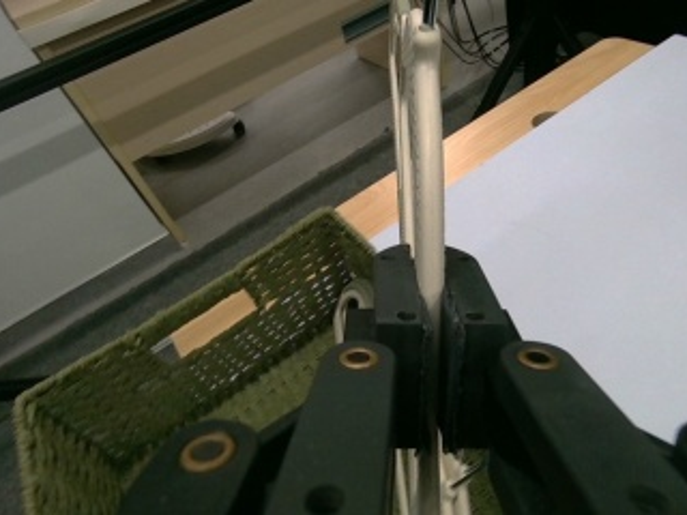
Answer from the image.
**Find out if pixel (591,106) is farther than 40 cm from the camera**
Yep.

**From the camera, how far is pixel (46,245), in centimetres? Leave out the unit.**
132.7

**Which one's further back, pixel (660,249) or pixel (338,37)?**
pixel (338,37)

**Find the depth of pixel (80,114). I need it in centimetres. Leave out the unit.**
120.6

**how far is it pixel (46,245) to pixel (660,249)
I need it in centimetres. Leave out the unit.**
143.7

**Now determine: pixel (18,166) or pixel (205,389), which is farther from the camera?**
pixel (18,166)

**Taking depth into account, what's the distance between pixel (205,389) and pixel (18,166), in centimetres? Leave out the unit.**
109.5

